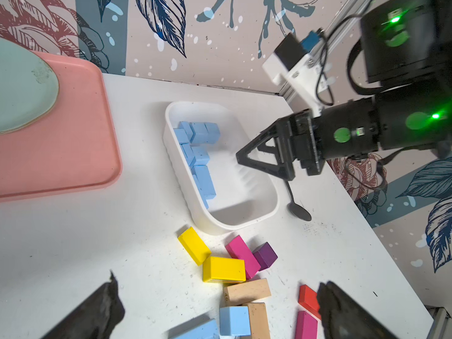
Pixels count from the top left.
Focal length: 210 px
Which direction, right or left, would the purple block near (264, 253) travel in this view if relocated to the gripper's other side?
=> left
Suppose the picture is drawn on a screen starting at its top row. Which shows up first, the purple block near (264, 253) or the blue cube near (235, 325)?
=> the purple block
